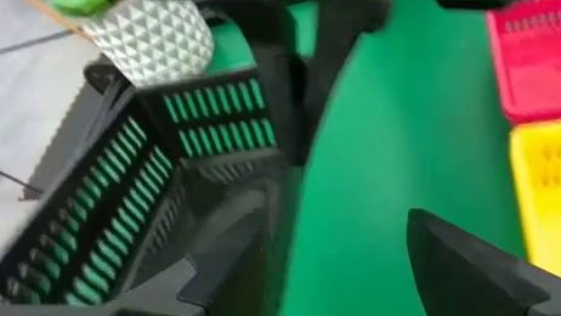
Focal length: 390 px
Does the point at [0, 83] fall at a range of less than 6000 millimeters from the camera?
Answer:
yes
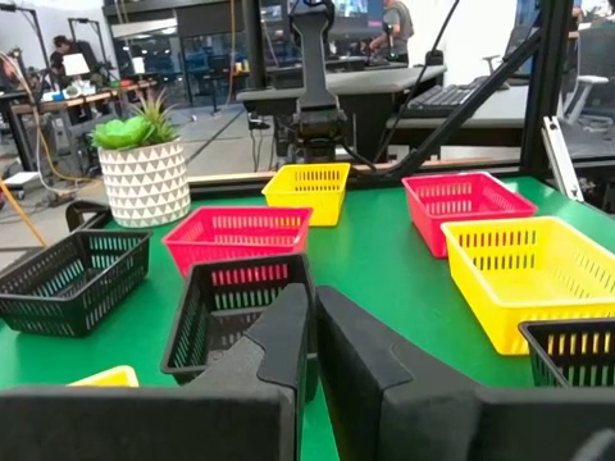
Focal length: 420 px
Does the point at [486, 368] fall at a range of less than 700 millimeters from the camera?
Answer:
yes
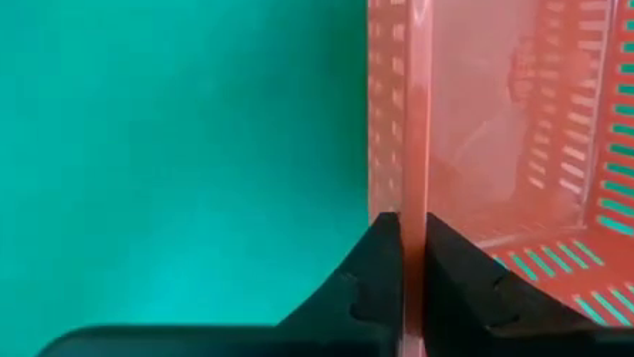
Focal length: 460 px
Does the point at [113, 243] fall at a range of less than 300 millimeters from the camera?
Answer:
yes
